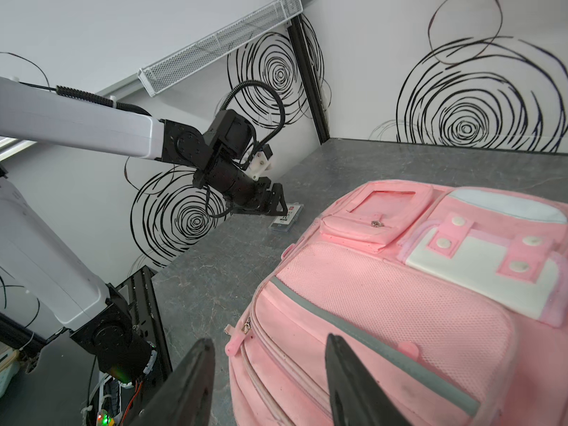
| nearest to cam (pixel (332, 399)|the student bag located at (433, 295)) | pixel (332, 399) |
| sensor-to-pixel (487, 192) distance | 32 cm |
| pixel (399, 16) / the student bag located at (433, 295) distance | 59 cm |
